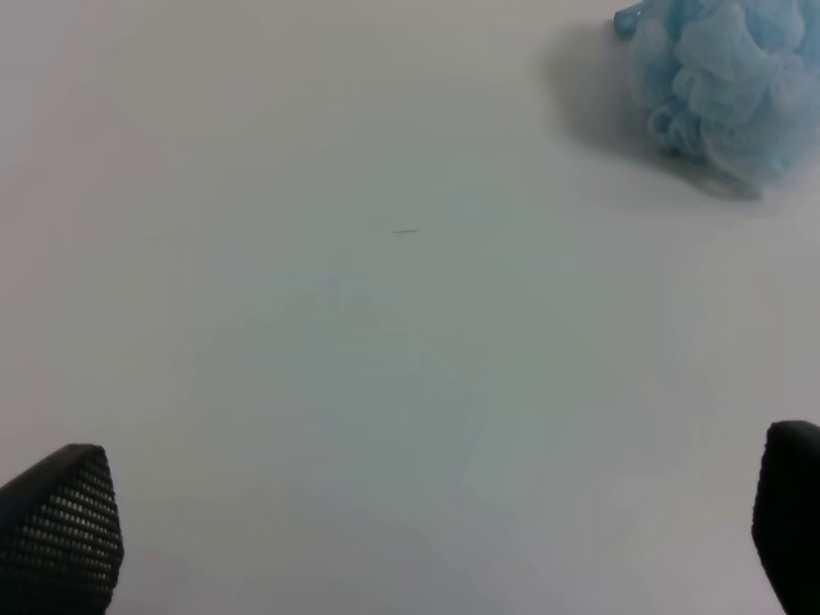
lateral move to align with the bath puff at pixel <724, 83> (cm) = right 16.6
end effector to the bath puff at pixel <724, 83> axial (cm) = 33.2
